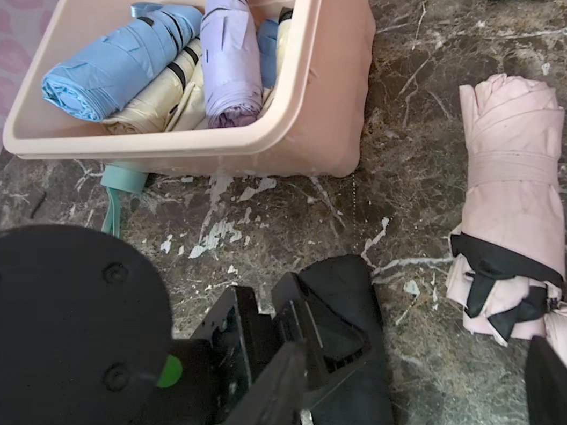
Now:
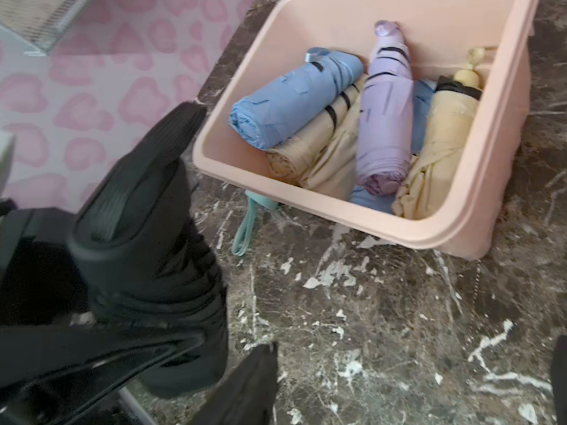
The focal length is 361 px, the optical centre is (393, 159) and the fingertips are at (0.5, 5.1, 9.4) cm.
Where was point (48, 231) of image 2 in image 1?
out of view
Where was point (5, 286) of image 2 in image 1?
out of view
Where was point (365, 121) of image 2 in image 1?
[205, 62]
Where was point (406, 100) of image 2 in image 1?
[244, 33]
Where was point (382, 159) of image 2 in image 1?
[228, 94]
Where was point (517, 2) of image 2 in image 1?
out of view
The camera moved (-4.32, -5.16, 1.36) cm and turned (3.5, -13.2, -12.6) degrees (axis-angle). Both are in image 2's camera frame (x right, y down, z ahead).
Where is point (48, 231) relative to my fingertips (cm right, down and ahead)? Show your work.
Match in image 1: out of view, so can't triangulate
Depth ≈ 16.3 cm
Right of the camera ≈ -15.7 cm
Down from the camera ≈ 3.1 cm
Offset = (right, down, depth) - fingertips = (-15.7, 3.1, 16.3) - (0.5, 5.1, 9.4) = (-16.2, -2.0, 6.9) cm
Between the fingers? no
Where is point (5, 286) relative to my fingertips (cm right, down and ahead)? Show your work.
Match in image 1: out of view, so can't triangulate
Depth ≈ 14.2 cm
Right of the camera ≈ -15.4 cm
Down from the camera ≈ 4.7 cm
Offset = (right, down, depth) - fingertips = (-15.4, 4.7, 14.2) - (0.5, 5.1, 9.4) = (-15.9, -0.4, 4.8) cm
Between the fingers? no
